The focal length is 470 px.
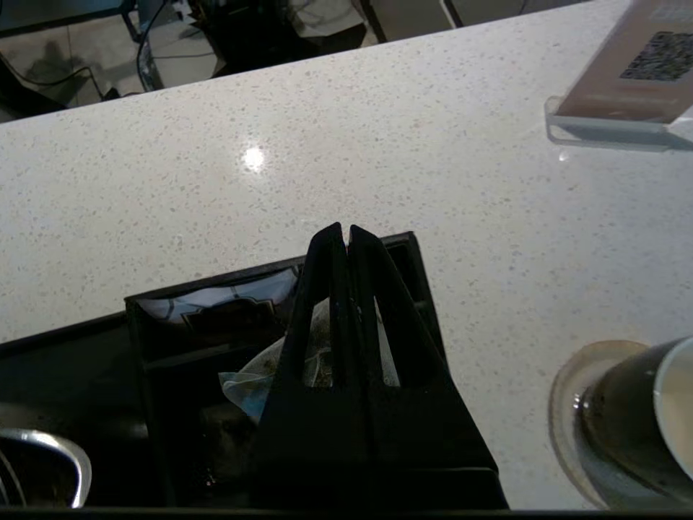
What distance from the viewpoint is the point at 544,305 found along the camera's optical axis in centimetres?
36.3

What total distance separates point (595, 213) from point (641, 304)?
7.7 cm

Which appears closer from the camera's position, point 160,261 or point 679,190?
point 160,261

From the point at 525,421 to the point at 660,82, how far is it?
0.274 metres

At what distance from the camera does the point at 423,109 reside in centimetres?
40.6

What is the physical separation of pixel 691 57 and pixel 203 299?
37.2 centimetres

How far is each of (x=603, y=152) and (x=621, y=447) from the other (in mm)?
237

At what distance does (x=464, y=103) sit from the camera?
411 millimetres

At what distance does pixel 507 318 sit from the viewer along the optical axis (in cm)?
35.8

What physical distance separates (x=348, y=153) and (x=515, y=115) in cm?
14.7

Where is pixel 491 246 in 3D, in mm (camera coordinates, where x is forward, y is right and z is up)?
(374, 111, 10)

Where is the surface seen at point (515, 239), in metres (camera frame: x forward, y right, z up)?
(0.377, 0.130, 0.016)

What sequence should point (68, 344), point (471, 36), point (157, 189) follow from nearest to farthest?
point (68, 344) < point (157, 189) < point (471, 36)

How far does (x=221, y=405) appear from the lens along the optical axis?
0.295 metres

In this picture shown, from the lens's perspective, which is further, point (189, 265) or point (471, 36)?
point (471, 36)

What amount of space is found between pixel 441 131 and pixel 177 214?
0.743ft

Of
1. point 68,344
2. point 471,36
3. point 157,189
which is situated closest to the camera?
point 68,344

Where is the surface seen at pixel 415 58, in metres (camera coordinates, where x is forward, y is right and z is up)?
(0.421, 0.059, 0.178)

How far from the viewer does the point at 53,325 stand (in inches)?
12.70

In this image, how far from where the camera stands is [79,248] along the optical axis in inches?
13.44

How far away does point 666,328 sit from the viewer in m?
0.364

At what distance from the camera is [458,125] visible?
0.404 metres

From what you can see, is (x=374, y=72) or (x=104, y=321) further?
(x=374, y=72)
